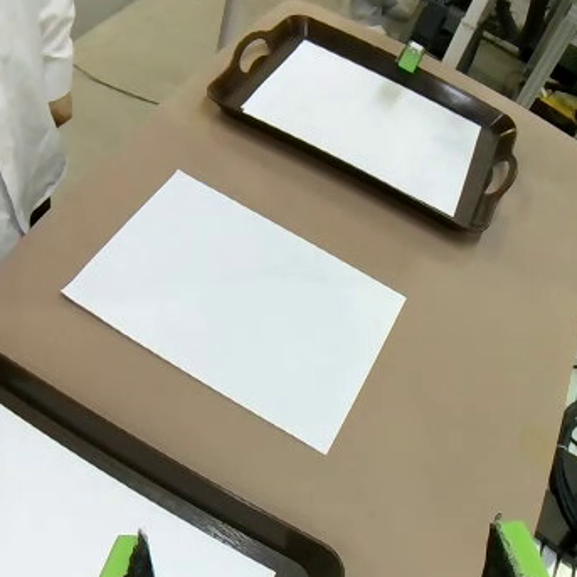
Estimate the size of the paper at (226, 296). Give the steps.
Real span ≈ 29.3 cm
Opposite edges: (117, 233), (365, 376)
Span in the image = √((365 − 117)² + (376 − 233)²) = 286 px
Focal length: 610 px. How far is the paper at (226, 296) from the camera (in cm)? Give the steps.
Distance = focal length × real span ÷ span in the image = 610 × 29.3 ÷ 286 = 62.5 cm
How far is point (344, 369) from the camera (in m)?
0.59
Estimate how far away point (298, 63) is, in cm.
81.7
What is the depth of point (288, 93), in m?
0.77
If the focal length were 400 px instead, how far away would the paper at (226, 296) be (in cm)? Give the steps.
Distance = focal length × real span ÷ span in the image = 400 × 29.3 ÷ 286 = 41.0 cm
